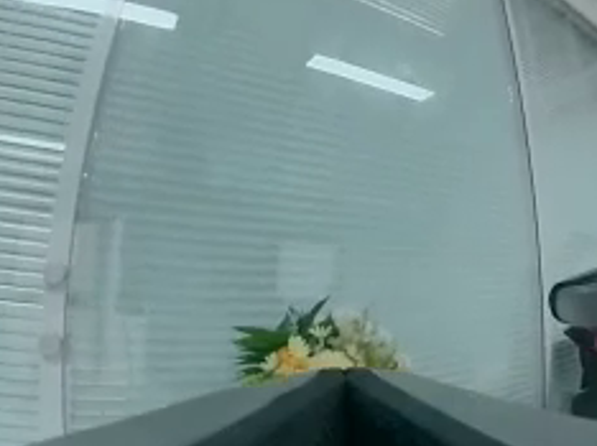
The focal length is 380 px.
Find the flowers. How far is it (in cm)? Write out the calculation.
Pixel: (315, 342)
Endpoints: (238, 348), (378, 332)
Size in pixels = √((378 - 238)² + (348 - 332)²) = 141 px
Actual size ≈ 18.9 cm
Depth = focal length × actual size / size in pixels = 380 × 18.9 / 141 = 50.9 cm
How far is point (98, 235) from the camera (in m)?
0.497
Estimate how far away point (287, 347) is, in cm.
46.2
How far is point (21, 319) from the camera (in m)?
0.414
